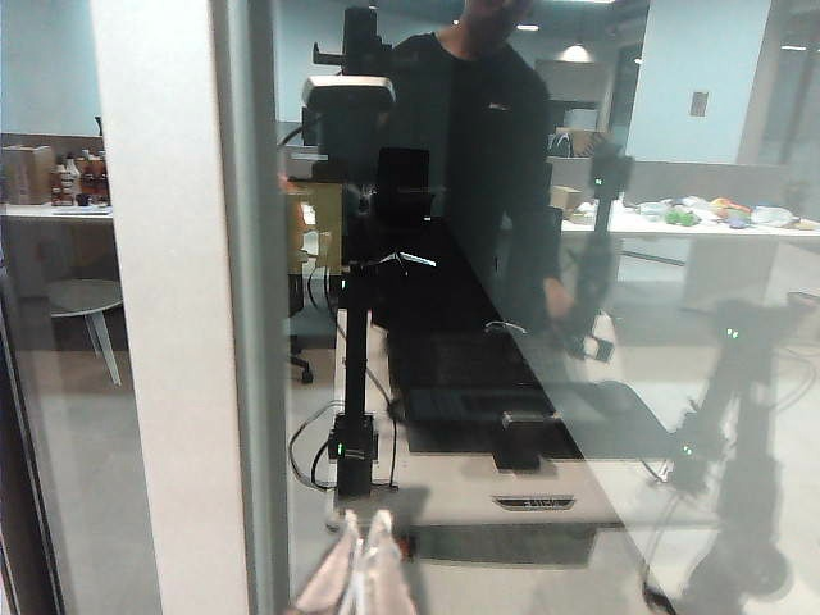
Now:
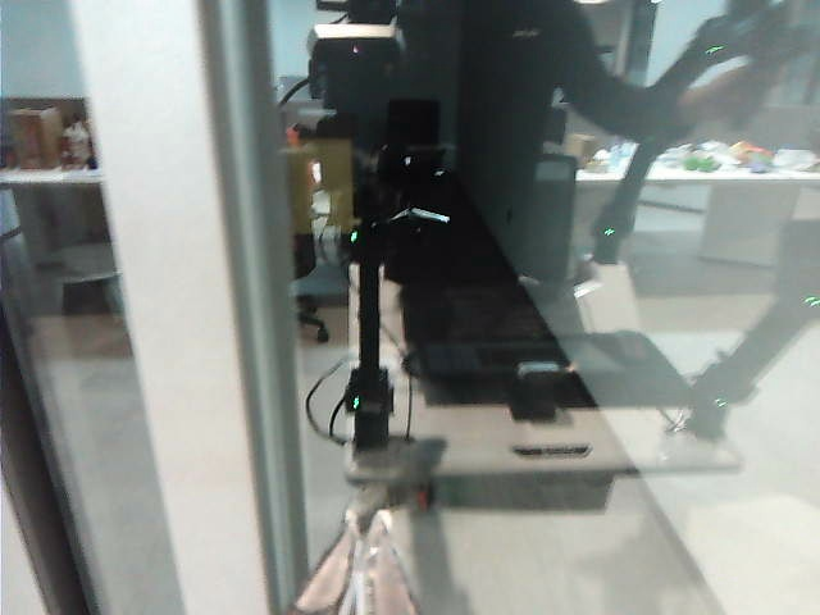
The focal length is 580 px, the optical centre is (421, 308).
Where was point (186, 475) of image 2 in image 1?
[172, 512]
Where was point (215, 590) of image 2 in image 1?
out of view
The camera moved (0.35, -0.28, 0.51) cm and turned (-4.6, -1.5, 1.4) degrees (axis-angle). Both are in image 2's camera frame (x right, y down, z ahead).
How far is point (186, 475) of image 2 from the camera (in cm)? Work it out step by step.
In image 1: (172, 512)
Lens distortion: small
With the camera's turn undone = (172, 512) rotated by (4.6, 1.5, -1.4) degrees = (200, 465)
Shift in x = 200 - 186 = 14 px
Pixels from centre = 200 - 421 = -221 px
Depth = (focal length × move right - pixels from centre × move ahead) / shift = (580 × 0.35 - (-221) × 0.51) / 14 = (203 - (-112.71)) / 14 = 315.71 / 14 = 22.6 cm
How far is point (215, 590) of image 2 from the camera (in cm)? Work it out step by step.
In image 1: out of view, so can't triangulate
Depth by eye ≈ 24.9 cm
